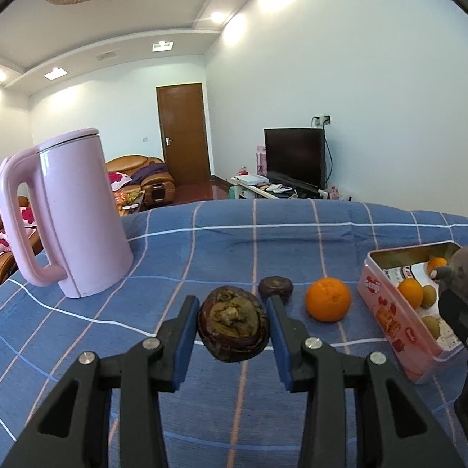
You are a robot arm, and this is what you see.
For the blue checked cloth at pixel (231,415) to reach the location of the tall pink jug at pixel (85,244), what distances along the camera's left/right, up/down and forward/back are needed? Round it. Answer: Left 7in, up 5in, forward 4in.
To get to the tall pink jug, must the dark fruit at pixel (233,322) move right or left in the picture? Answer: Left.
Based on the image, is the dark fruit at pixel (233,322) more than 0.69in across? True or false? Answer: True.
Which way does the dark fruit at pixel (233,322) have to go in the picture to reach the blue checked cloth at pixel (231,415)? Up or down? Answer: Down.
